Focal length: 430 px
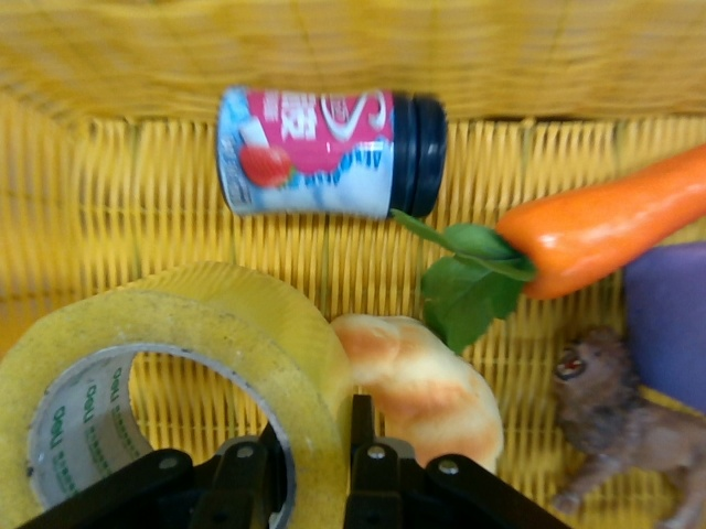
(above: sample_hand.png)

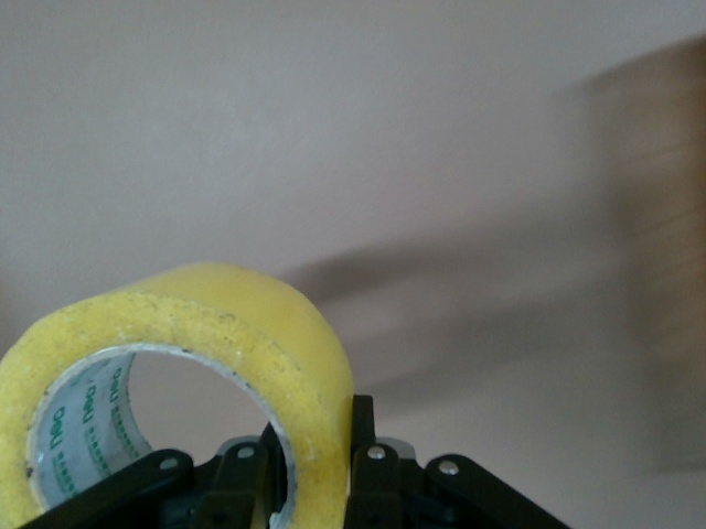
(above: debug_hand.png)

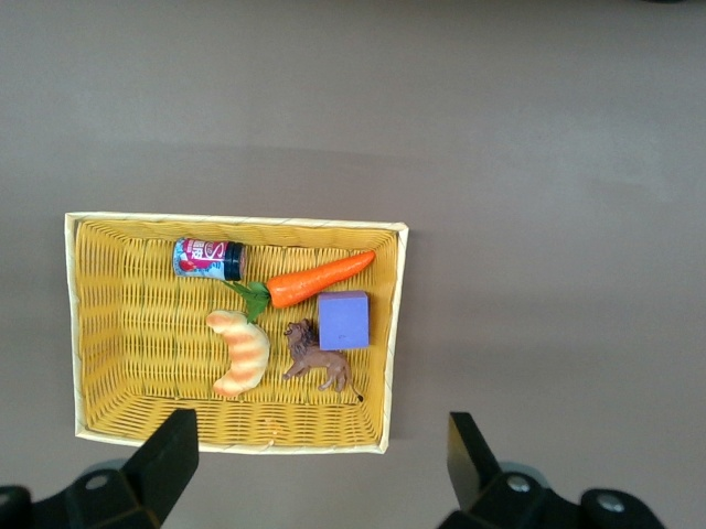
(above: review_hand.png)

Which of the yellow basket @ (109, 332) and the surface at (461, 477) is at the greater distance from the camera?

the yellow basket @ (109, 332)

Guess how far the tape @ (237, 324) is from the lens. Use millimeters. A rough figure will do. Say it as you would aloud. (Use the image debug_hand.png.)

one hundred twenty millimetres

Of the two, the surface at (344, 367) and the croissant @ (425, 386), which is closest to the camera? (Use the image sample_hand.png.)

the surface at (344, 367)

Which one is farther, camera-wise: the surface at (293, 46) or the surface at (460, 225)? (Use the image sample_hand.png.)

the surface at (460, 225)

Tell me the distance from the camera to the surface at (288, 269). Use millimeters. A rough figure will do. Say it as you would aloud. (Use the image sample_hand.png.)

one hundred ninety-six millimetres

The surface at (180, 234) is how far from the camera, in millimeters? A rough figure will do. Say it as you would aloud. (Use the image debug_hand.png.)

three hundred six millimetres

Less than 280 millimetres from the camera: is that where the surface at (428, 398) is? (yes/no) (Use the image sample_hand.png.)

yes

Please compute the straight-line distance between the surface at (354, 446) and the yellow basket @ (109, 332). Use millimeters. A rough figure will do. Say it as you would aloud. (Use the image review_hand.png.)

three hundred forty-two millimetres

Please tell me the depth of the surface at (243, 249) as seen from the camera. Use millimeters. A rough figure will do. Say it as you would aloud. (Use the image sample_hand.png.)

one hundred ninety-seven millimetres

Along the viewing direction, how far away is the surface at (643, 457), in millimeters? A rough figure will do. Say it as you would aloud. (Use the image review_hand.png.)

six hundred eleven millimetres

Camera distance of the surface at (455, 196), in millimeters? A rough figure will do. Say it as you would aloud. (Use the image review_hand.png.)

five hundred fifty millimetres

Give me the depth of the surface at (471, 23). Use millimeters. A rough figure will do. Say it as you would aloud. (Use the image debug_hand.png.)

two hundred sixty-four millimetres

